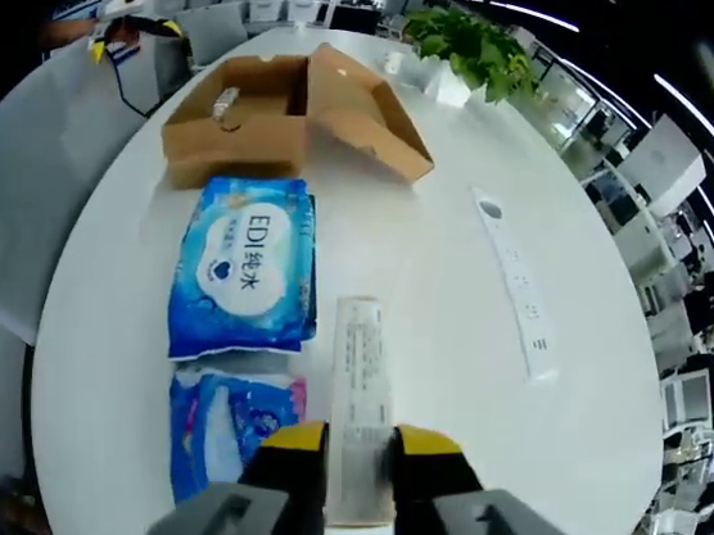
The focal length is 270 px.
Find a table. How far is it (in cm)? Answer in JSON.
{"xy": [453, 353], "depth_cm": 24.2}
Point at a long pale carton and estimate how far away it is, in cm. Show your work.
Location: (358, 398)
Edges: (331, 412), (391, 412)
Apparent size = 391 - 331 = 60 px
Physical size: about 2.5 cm
Depth = focal length * physical size / apparent size = 270 * 2.5 / 60 = 11.2 cm
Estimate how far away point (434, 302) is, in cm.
26.2
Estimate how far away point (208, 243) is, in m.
0.198
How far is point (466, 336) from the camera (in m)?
0.254
